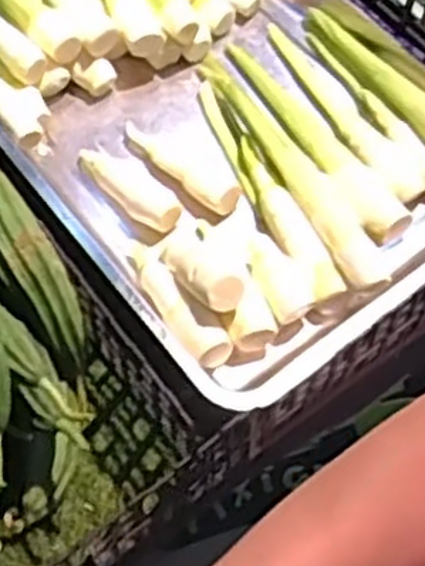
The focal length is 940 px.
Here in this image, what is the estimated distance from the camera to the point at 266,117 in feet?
2.880

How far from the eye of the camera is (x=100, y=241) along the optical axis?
32.75 inches

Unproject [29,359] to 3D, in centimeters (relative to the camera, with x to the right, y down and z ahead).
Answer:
(-12.9, 5.3, 66.0)

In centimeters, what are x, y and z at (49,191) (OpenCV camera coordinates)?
(-14.7, -8.2, 83.3)

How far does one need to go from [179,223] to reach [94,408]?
7.15 inches

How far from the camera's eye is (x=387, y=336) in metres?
0.828

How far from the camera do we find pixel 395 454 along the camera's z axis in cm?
42.9

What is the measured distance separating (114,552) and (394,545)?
362mm

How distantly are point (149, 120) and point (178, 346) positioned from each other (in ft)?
0.857

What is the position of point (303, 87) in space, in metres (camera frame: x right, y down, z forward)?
(0.090, -0.193, 0.922)

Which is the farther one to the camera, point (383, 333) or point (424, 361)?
point (424, 361)

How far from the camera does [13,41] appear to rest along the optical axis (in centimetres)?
85.9

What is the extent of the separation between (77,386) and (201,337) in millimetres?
109

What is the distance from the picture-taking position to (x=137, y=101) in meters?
0.920

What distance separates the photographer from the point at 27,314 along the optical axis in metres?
0.716

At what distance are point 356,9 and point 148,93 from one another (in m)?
0.222

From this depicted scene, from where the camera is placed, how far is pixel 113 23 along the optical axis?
878 millimetres

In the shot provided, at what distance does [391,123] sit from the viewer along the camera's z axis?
2.906ft

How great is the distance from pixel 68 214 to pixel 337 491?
463 mm
